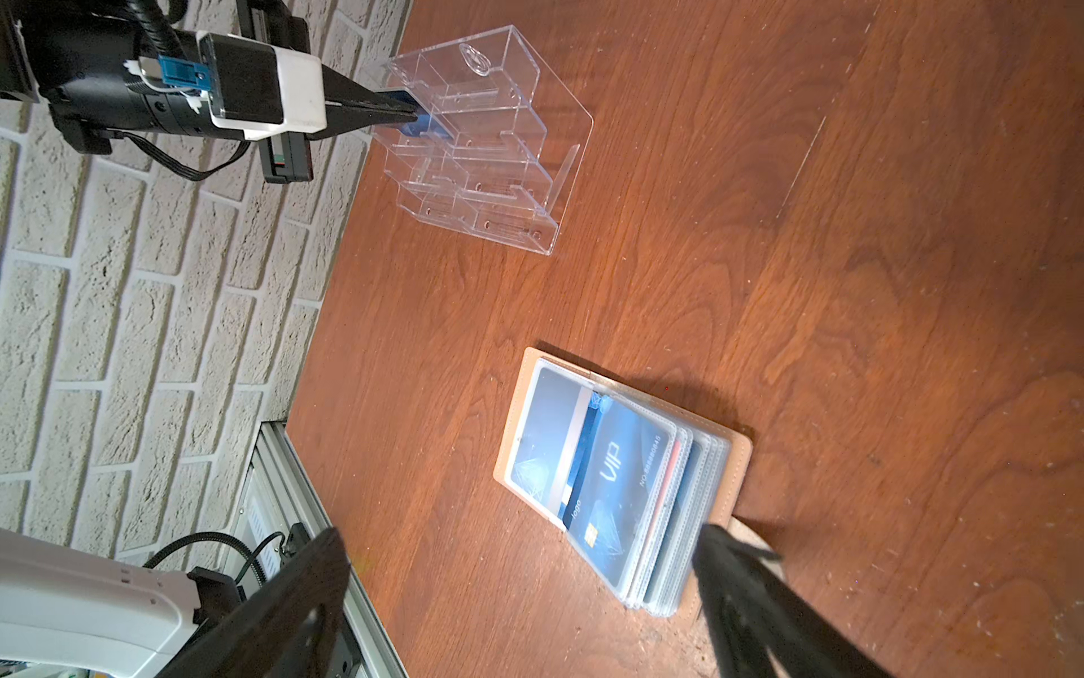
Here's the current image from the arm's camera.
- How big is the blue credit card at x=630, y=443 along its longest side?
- 86 millimeters
